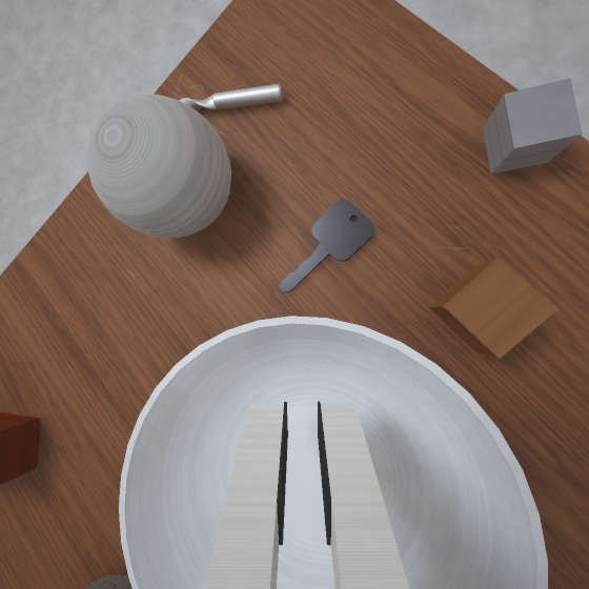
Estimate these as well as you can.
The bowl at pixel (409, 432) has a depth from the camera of 0.14m.
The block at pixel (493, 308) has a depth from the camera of 0.12m.
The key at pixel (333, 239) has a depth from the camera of 0.16m.
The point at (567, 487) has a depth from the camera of 0.14m.
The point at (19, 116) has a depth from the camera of 1.18m.
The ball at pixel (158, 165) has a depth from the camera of 0.13m.
